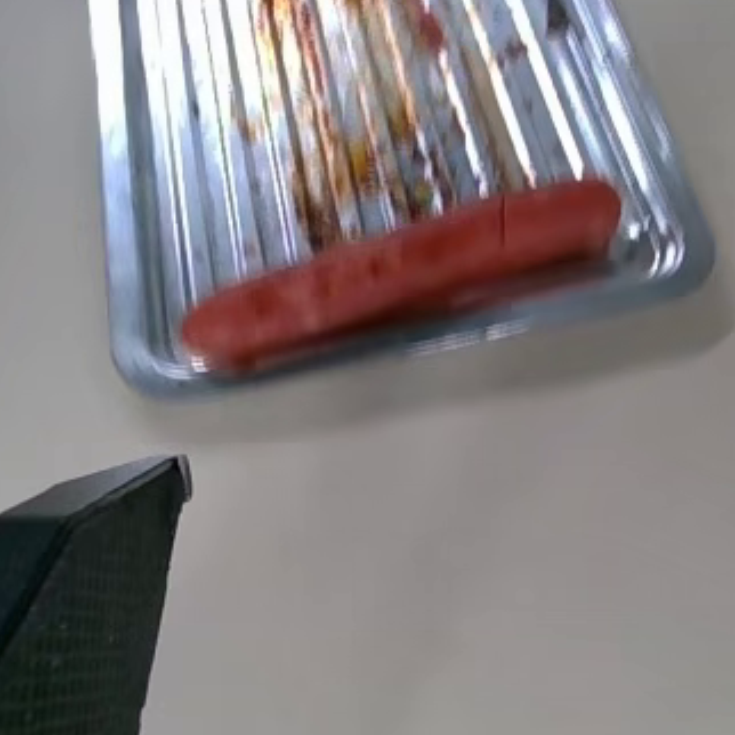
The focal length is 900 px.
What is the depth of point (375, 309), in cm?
20.6
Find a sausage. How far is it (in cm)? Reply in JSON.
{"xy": [407, 270], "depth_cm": 20.4}
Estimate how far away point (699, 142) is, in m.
0.242
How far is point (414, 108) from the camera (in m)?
0.249
